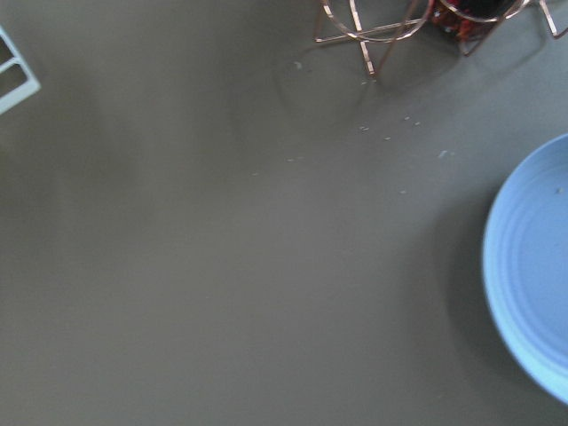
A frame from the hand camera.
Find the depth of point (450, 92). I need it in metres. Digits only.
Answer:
0.369
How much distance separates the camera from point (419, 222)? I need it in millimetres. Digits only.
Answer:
350
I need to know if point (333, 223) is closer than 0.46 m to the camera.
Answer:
yes
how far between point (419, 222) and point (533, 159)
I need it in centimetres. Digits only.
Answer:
10.4
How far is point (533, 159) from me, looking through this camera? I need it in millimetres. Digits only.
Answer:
336
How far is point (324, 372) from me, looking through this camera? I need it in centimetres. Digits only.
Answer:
32.7
